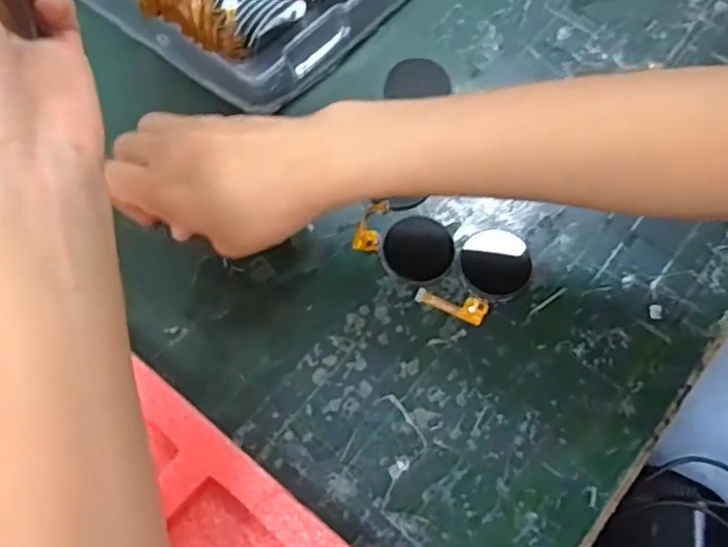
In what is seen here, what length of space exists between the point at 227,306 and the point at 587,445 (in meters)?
0.201

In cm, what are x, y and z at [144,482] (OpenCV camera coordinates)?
(-8.3, 7.9, 25.3)

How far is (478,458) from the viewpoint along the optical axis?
0.332 metres

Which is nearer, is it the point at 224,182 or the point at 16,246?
the point at 16,246

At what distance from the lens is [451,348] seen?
0.352 metres

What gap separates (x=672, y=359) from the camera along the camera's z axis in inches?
13.80

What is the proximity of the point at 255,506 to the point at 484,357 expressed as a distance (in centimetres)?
13.7

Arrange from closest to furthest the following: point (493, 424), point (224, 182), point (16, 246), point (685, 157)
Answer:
1. point (16, 246)
2. point (685, 157)
3. point (224, 182)
4. point (493, 424)

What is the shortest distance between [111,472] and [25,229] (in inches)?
3.55

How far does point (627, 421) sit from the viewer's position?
1.114ft

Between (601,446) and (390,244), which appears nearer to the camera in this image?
(601,446)

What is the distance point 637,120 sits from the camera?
0.252 metres

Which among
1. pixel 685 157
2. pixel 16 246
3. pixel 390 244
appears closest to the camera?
pixel 16 246

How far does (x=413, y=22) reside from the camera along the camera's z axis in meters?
0.432

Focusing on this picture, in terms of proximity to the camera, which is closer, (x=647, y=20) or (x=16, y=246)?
(x=16, y=246)

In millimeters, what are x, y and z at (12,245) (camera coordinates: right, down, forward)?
(-117, -9, 222)

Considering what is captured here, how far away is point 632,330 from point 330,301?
0.533 feet

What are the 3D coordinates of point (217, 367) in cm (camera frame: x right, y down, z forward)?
(-7.7, 5.0, 35.0)

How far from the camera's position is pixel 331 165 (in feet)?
0.958

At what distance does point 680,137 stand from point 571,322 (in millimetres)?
134

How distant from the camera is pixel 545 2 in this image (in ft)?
1.446

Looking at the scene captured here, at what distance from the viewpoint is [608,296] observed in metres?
0.365

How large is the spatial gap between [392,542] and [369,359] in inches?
3.52
